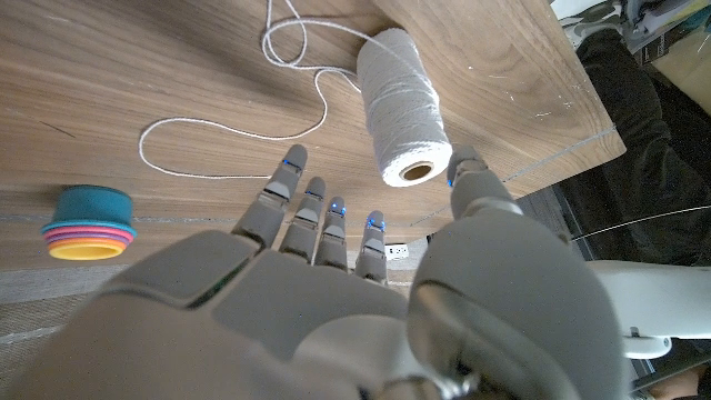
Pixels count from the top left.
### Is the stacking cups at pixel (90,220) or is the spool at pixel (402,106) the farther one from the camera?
The stacking cups is more distant.

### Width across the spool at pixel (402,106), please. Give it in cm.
That'd be about 5.1 centimetres.

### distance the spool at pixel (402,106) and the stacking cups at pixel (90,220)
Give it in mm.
Approximately 324 millimetres.

